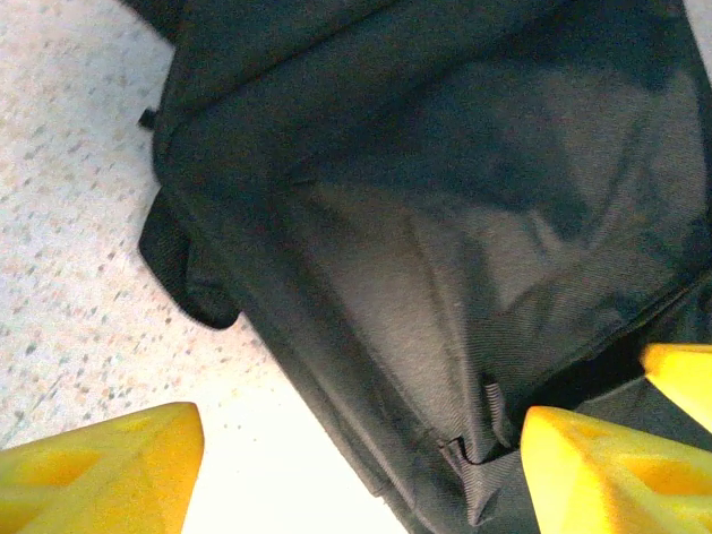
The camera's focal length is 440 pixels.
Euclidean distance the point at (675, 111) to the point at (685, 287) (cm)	9.5
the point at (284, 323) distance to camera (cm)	17.5
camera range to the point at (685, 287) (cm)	24.0
